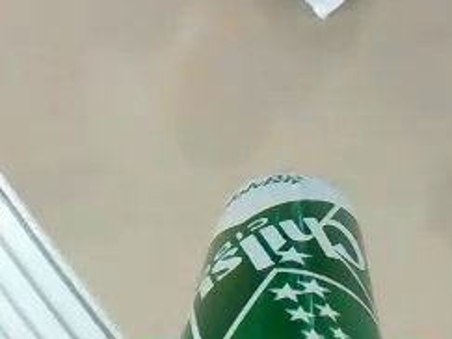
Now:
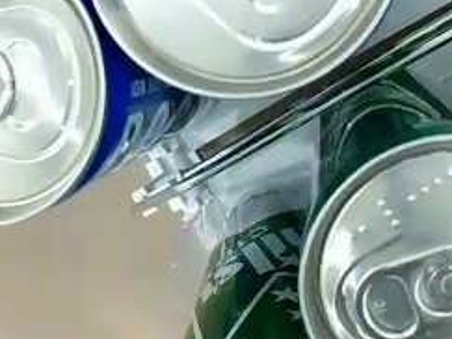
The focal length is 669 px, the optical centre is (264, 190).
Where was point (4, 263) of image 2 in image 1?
[114, 4]
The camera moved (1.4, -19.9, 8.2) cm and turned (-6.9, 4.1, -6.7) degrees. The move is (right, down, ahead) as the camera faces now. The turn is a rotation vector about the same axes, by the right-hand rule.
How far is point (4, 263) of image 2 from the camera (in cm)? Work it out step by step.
Same point in image 1: (114, 4)
Lens distortion: too large to triangulate
Depth ≈ 27.9 cm
